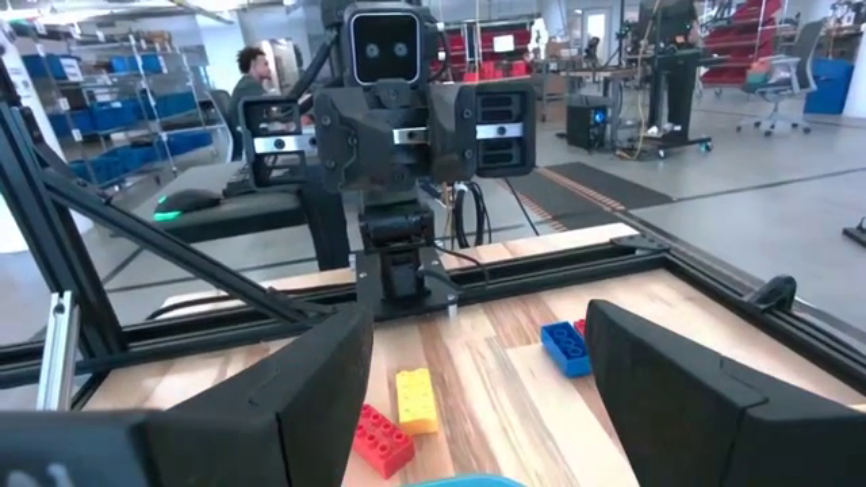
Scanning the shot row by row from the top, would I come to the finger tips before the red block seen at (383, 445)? Yes.
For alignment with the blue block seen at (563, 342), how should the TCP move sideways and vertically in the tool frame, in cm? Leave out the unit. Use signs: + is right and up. (11.7, -19.8)
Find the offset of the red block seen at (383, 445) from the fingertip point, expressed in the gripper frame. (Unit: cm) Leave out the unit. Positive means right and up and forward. (-5.5, -22.0, 17.5)
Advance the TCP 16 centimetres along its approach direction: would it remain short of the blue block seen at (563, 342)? Yes.
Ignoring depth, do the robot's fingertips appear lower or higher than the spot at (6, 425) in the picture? Higher.
